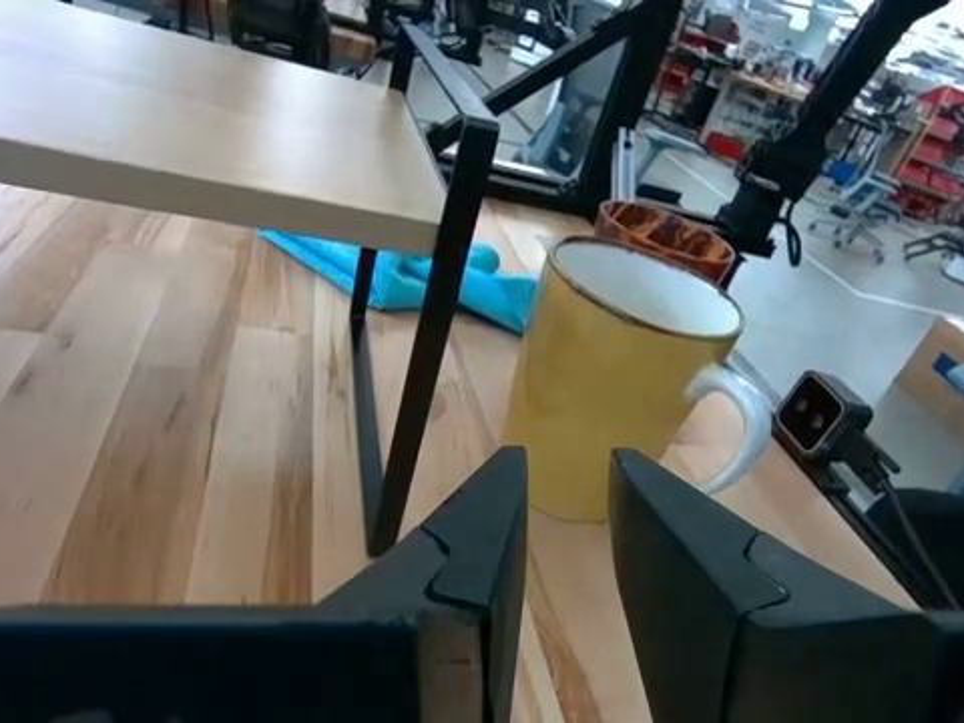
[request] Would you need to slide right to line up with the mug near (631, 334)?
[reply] yes
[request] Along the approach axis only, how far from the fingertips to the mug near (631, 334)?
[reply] approx. 15.8cm
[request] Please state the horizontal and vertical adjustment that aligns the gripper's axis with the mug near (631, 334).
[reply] 3.5cm to the right, then 2.3cm down
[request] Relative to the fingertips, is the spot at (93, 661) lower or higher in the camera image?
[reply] lower
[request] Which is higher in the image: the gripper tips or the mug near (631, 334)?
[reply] the mug near (631, 334)
